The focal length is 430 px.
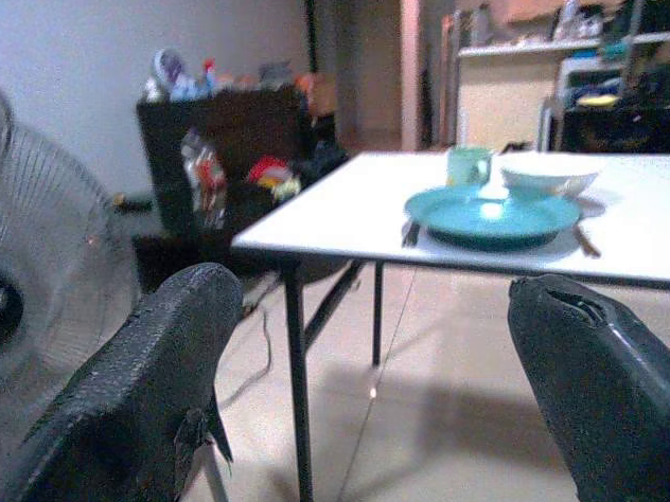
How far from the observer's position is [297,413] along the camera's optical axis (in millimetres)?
779

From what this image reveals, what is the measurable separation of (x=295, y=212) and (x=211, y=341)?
0.677 meters

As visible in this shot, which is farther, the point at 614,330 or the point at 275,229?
the point at 275,229

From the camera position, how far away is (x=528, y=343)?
8.6 cm

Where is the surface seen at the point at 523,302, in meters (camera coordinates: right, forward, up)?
(0.038, 0.087, -0.010)

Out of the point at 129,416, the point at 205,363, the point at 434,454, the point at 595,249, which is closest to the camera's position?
the point at 129,416

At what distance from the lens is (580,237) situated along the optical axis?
56.1cm

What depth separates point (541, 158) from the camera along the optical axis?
2.574 ft

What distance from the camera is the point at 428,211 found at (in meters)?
0.605

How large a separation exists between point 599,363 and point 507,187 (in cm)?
65.9

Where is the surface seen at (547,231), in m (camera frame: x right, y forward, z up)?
(0.258, 0.524, 0.024)

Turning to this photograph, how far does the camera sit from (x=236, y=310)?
9.9 cm

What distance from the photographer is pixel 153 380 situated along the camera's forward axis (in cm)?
6.1

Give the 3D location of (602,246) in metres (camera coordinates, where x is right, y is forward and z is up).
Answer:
(0.339, 0.546, 0.006)

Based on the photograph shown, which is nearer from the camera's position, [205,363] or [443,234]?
[205,363]

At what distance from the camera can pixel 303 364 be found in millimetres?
739

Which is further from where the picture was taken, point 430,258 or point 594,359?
point 430,258

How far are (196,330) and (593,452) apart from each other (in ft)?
0.230

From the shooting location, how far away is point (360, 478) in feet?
3.194

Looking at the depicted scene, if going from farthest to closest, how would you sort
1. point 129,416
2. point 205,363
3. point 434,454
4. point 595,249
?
point 434,454, point 595,249, point 205,363, point 129,416

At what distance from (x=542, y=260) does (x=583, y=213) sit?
0.669 ft

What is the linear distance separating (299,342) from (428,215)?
29.9cm

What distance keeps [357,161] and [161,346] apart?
1009 mm
